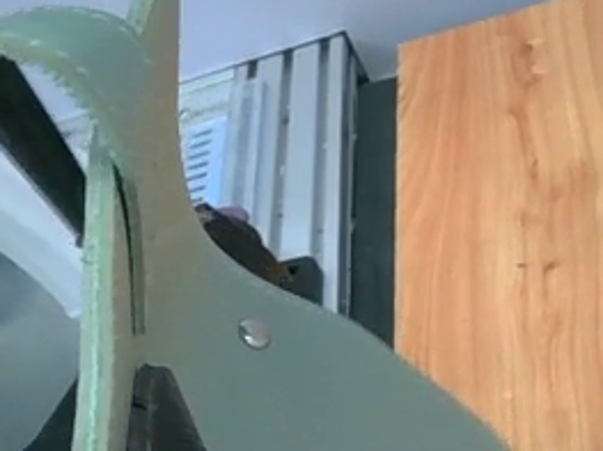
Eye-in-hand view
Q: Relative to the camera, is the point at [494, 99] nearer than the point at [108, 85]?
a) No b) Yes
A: a) No
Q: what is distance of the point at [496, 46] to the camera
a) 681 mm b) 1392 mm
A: a) 681 mm
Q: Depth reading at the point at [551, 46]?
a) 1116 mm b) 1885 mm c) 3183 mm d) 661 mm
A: d) 661 mm
